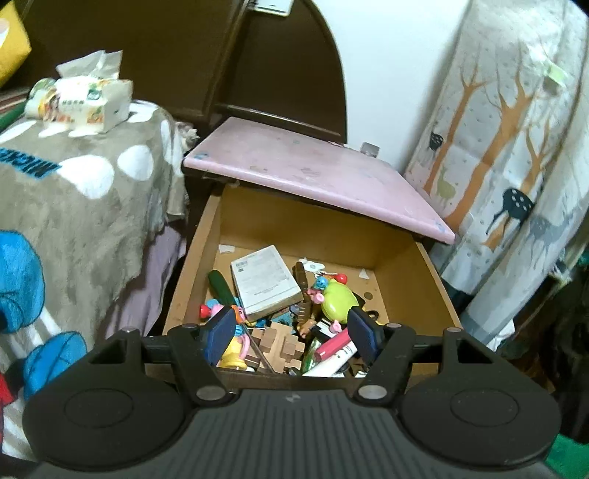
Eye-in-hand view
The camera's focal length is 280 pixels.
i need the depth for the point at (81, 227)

22.2 centimeters.

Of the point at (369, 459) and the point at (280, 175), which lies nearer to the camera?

The point at (369, 459).

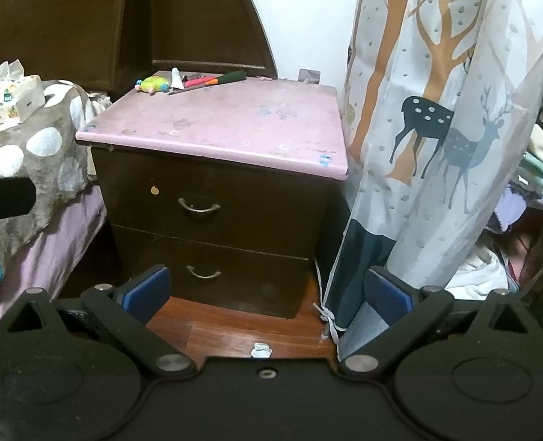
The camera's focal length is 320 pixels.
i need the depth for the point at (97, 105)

62.5 centimeters.

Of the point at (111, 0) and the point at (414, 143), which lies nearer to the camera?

The point at (414, 143).

